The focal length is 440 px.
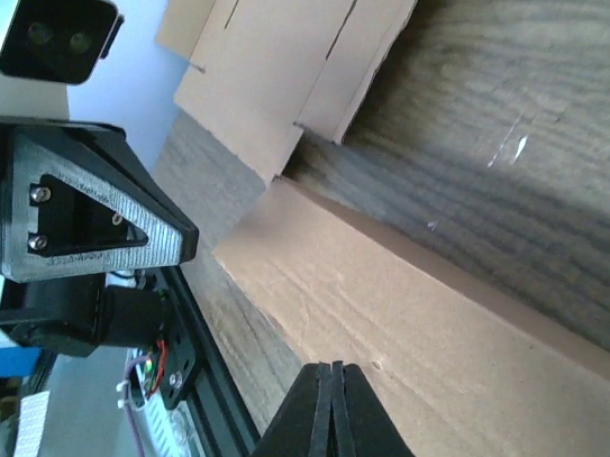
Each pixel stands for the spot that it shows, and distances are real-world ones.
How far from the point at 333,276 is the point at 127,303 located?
333mm

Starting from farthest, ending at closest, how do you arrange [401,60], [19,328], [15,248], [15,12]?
[19,328], [401,60], [15,248], [15,12]

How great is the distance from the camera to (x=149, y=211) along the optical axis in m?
0.18

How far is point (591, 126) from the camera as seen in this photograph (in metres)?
0.20

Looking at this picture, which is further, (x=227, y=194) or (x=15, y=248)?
(x=227, y=194)

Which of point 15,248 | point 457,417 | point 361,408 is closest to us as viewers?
point 361,408

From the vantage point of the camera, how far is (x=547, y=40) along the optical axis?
0.750ft

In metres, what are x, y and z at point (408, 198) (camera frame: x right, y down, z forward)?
(0.066, -0.019, 0.275)

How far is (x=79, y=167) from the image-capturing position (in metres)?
0.18

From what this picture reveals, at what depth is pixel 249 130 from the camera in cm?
45.1

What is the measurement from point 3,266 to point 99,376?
1.613 feet

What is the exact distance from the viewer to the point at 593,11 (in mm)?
213

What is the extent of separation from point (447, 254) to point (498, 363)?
0.13 metres

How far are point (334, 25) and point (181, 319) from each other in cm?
31.6

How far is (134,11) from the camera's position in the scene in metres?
0.61

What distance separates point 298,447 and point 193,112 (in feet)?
1.85

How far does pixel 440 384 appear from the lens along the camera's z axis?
0.405 feet

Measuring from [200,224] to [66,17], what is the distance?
0.33 metres

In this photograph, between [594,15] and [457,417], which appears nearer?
[457,417]

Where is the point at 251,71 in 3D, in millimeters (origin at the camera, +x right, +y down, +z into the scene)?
(-59, -174, 486)

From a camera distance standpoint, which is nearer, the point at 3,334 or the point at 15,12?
the point at 15,12

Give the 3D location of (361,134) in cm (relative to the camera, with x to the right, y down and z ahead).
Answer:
(4.2, -7.0, 32.5)

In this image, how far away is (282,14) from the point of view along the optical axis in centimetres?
46.5
